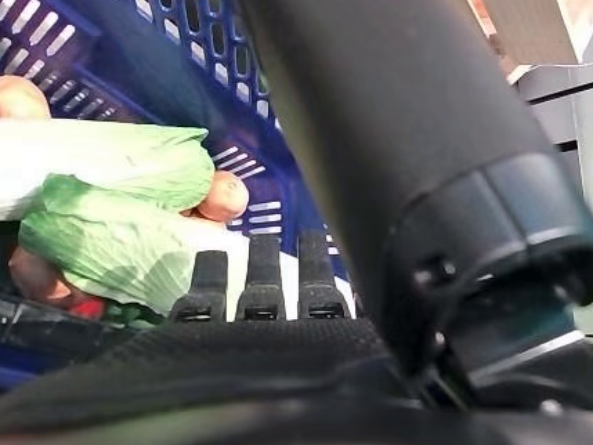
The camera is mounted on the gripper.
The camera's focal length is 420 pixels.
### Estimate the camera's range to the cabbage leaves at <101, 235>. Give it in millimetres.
287 millimetres

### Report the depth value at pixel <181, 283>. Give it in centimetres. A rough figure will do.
29 centimetres

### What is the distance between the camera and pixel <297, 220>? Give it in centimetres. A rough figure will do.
49 centimetres

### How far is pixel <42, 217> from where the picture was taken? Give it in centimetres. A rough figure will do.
30 centimetres

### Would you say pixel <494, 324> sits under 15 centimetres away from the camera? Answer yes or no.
yes

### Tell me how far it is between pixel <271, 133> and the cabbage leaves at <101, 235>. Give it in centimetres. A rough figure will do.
22 centimetres

